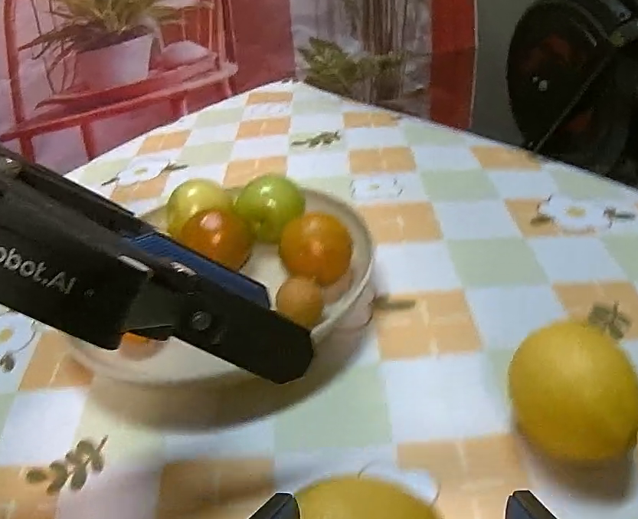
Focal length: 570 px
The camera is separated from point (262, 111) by 0.663 meters.
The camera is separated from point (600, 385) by 0.204 meters.
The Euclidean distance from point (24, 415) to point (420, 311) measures 0.246 meters.
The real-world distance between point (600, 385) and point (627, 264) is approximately 0.183 meters.
